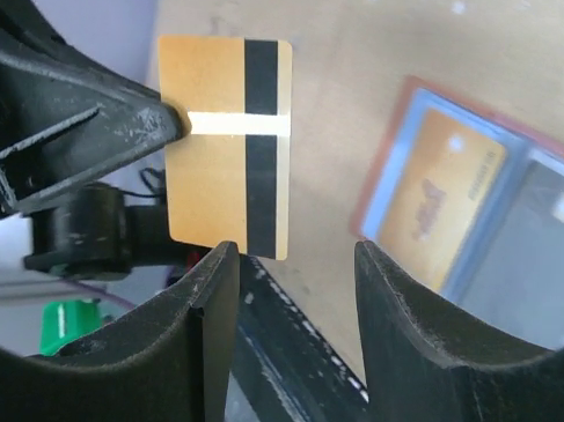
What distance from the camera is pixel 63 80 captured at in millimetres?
198

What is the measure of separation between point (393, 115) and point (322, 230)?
0.330 feet

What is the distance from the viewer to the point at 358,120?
322 millimetres

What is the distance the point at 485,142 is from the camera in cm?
23.4

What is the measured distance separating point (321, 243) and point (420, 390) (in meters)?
0.293

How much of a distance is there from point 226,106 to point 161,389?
134 mm

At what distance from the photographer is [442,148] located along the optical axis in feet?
0.840

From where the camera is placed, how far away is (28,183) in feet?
0.705

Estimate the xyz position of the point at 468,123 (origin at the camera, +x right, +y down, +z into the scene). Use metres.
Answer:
(0.092, -0.044, 0.245)

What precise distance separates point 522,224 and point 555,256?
0.019m

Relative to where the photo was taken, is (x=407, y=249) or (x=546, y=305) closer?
(x=546, y=305)

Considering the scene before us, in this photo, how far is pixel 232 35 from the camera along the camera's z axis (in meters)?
0.469

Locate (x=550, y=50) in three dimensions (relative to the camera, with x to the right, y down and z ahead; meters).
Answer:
(0.119, -0.071, 0.215)

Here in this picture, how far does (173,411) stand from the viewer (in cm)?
7.1

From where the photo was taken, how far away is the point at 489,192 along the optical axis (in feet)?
0.761

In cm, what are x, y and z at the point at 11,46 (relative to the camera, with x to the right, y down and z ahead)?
(-10.8, -6.6, 20.2)

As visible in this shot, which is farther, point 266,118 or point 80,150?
point 80,150

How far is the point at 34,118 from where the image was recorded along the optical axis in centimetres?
21.1

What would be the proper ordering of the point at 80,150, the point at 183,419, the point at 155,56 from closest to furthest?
the point at 183,419 → the point at 80,150 → the point at 155,56

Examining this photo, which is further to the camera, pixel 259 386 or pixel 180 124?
pixel 259 386

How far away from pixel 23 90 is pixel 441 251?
0.207m

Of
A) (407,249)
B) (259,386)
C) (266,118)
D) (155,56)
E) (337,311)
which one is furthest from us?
(155,56)
